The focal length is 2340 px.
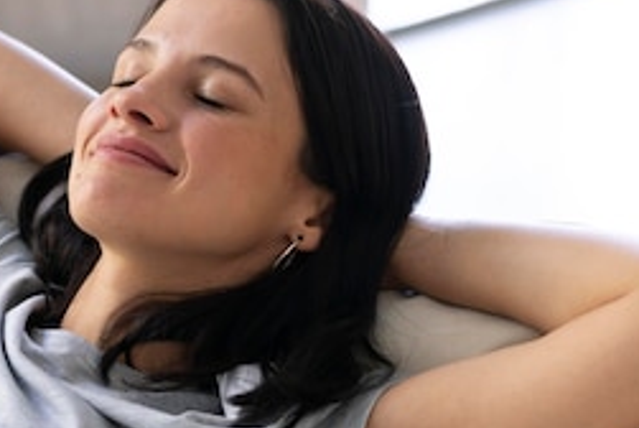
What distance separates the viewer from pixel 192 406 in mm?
1486

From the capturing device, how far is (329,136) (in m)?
1.52

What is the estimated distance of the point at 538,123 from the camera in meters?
4.43

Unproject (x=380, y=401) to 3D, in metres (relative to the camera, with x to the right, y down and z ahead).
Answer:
(0.04, 0.11, 1.42)

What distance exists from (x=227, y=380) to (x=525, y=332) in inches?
7.5

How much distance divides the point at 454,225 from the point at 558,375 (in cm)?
20

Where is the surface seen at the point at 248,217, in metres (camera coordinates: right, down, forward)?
(-0.05, 0.00, 1.52)

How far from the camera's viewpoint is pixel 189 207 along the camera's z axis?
151cm

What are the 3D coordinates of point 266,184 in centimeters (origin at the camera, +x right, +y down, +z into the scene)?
(-3, -2, 152)

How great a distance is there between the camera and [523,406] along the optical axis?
1355 millimetres

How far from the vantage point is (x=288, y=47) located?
60.1 inches

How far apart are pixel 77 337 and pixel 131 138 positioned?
143 mm

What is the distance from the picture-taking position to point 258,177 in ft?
4.97

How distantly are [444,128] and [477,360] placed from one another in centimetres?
298

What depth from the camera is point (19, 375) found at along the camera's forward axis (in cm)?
152

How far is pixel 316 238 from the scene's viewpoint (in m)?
1.53

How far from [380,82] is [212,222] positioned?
14cm

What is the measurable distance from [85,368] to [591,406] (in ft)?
1.18
